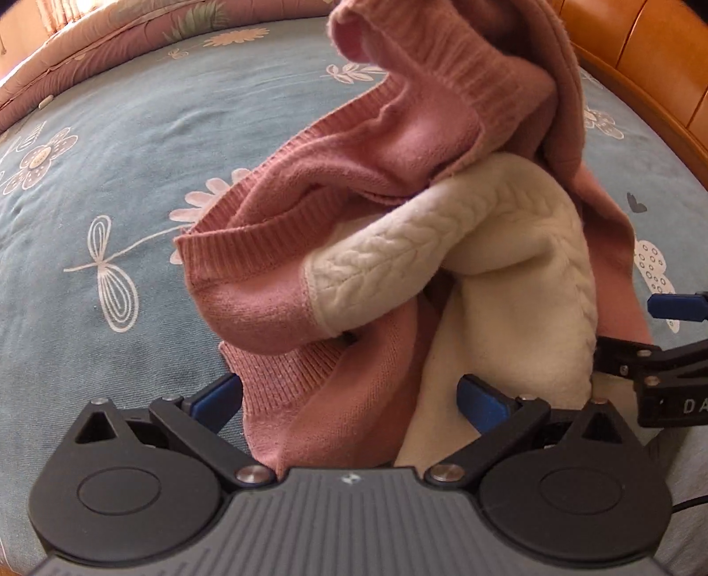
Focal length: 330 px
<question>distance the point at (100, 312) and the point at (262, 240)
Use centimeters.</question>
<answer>~16.7 centimetres</answer>
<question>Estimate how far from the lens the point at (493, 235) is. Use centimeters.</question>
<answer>12.4 centimetres.</answer>
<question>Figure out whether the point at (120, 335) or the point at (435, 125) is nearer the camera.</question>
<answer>That would be the point at (435, 125).</answer>
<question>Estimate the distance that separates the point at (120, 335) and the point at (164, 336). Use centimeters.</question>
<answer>3.9 centimetres or so.</answer>
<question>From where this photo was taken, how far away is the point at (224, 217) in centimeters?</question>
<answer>Estimated at 14.4 centimetres.</answer>
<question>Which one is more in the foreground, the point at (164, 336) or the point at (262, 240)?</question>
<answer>The point at (262, 240).</answer>
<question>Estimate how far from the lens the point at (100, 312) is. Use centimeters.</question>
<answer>Roughly 19.7 centimetres.</answer>
